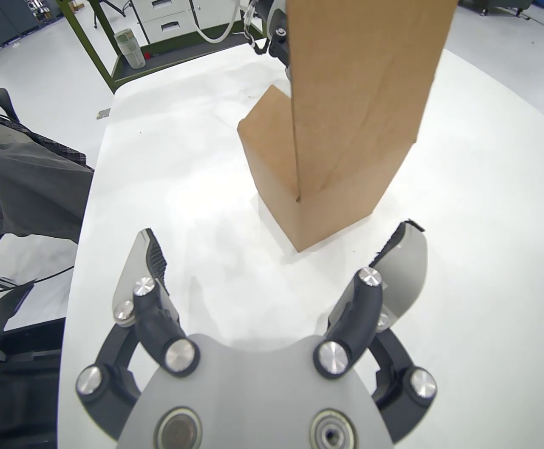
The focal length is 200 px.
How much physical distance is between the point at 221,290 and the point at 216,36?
1152 mm

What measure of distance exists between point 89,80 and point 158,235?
2.62 metres

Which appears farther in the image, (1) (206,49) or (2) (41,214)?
(1) (206,49)

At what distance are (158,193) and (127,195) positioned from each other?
0.04 metres

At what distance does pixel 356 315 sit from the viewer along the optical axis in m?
0.07

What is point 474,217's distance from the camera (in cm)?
17.0

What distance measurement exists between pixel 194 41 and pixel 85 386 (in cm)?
123.7

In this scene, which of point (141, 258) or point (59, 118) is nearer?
point (141, 258)

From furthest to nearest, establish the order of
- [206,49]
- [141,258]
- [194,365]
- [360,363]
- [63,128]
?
[63,128] > [206,49] > [360,363] > [141,258] > [194,365]

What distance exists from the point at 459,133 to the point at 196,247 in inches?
12.75

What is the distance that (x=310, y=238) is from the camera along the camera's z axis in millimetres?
166

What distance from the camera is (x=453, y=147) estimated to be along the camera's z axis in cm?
20.9

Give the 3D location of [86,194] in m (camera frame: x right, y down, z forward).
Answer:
(-0.381, -0.051, 0.432)

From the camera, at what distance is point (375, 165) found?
0.12 meters

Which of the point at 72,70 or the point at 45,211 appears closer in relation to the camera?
the point at 45,211

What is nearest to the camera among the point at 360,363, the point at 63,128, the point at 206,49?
the point at 360,363

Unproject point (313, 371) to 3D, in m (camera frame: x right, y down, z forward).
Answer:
(0.014, 0.042, 0.053)

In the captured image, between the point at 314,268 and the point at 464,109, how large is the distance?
29.2cm

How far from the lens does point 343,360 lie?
0.05 meters

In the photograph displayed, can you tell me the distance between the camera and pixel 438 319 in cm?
13.9

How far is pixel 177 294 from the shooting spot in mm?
179

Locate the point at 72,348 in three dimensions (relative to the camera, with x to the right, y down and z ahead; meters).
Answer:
(-0.167, 0.115, 0.169)

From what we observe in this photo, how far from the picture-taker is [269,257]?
183mm
